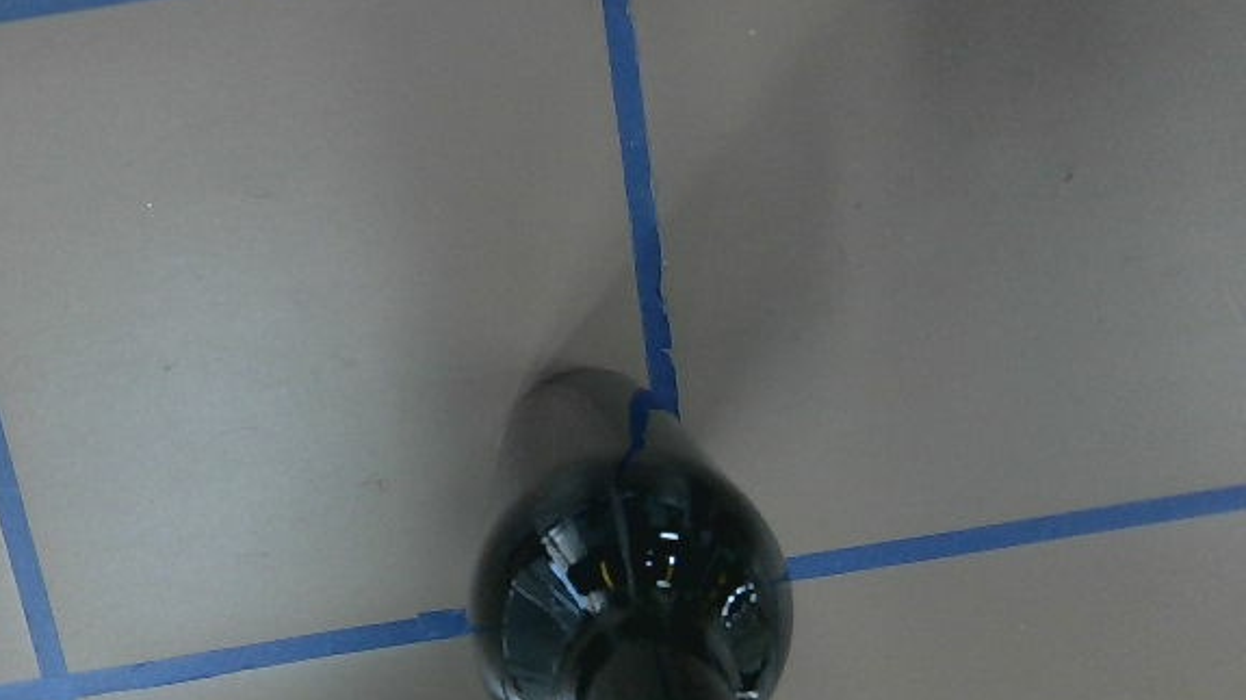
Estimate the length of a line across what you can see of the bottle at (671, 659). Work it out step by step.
True size ~ 6.7 cm
Edge pixels: (483, 676), (787, 649)
Size in the image = sqrt((787 - 483)**2 + (676 - 649)**2) = 305 px
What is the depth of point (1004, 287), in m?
0.362
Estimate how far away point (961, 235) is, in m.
0.357
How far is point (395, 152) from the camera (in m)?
0.342
